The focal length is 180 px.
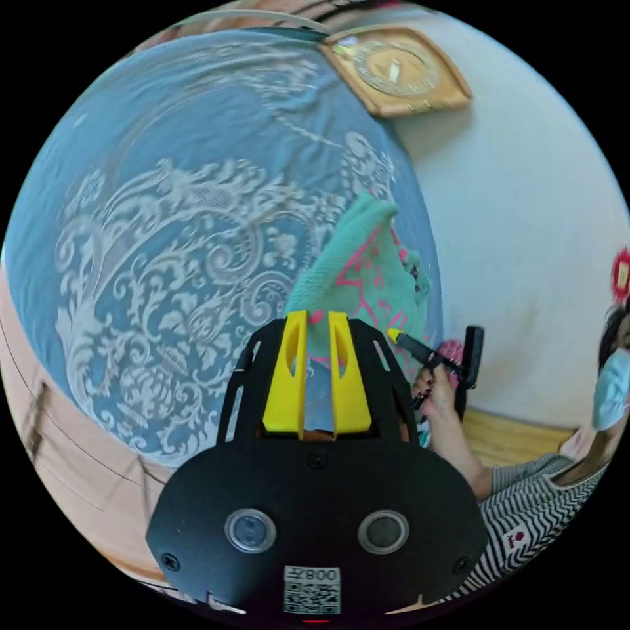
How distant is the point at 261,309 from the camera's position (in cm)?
27.4

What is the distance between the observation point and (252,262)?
254 mm

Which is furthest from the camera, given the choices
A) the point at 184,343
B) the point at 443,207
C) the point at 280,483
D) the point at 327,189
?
the point at 443,207

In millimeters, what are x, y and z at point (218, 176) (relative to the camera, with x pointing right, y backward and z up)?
(-143, -195, 208)

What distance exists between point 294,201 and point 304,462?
1.143 feet

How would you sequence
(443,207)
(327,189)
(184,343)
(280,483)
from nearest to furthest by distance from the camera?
(280,483) < (184,343) < (327,189) < (443,207)

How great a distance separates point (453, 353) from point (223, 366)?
3.977ft

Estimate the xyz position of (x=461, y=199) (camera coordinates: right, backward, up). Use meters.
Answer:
(0.643, -0.554, 0.534)

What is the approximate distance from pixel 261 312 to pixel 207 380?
130 millimetres

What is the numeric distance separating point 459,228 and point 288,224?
86.5 cm

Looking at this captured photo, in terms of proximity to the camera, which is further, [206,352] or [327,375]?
[327,375]

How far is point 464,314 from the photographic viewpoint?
956 millimetres

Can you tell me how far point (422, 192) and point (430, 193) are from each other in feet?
0.114

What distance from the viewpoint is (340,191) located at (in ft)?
1.133

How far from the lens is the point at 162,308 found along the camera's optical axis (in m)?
0.181

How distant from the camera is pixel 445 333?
3.631ft

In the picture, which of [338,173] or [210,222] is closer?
[210,222]

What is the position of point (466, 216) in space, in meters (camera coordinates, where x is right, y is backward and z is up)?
(0.684, -0.590, 0.476)

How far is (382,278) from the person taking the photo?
41.3 centimetres

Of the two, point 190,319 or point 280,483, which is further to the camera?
point 190,319

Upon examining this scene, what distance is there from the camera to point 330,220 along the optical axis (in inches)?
13.35

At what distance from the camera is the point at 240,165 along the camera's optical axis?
210 millimetres

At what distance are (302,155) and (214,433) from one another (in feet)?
1.700
